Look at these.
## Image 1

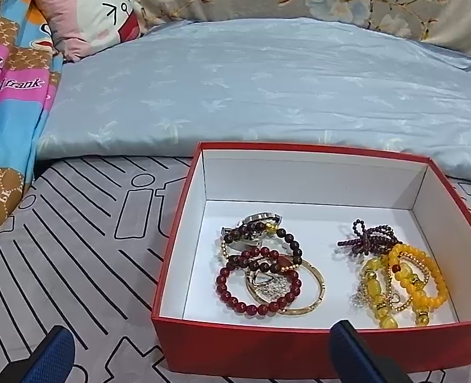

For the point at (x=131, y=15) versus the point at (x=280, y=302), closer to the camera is the point at (x=280, y=302).
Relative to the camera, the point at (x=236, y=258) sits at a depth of 24.7 cm.
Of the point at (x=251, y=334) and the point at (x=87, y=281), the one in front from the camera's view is the point at (x=251, y=334).
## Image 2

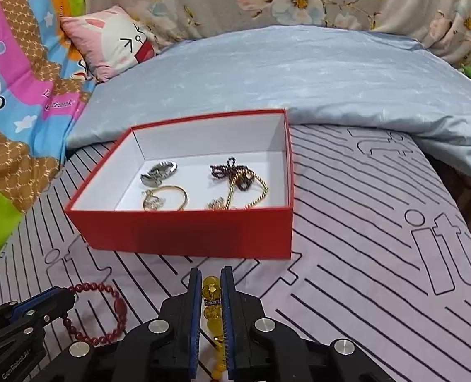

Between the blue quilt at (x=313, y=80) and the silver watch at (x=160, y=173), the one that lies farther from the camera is the blue quilt.
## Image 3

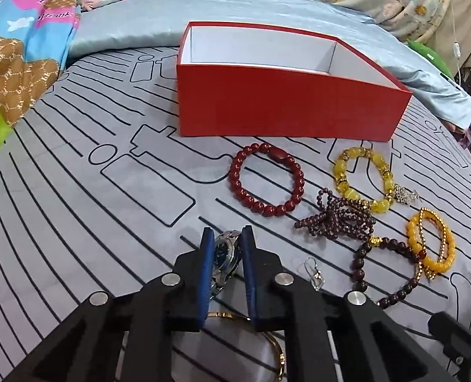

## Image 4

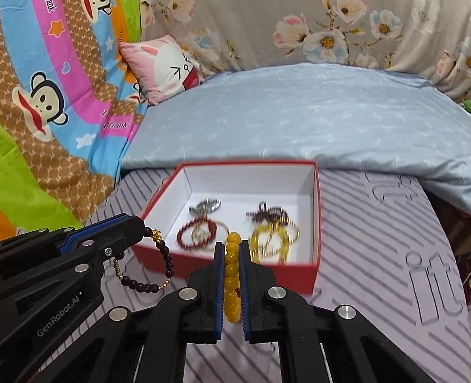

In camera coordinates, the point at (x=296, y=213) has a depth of 33.6 cm.
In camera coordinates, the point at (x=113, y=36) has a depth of 65.7 cm.
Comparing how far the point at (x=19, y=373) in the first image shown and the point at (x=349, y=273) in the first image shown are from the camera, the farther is the point at (x=349, y=273) in the first image shown.
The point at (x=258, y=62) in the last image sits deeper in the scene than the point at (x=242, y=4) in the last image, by 23.2 cm.
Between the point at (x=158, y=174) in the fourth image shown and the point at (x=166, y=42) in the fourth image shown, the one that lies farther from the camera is the point at (x=166, y=42) in the fourth image shown.
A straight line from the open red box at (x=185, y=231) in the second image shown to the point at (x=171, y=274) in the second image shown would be 5.1 cm long.
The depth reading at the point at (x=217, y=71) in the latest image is 109.8 cm.
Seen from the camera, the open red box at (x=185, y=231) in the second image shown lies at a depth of 21.5 cm.
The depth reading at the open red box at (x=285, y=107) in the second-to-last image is 18.3 cm.
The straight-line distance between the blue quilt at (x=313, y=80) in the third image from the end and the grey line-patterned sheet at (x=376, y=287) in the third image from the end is 43.2 cm.
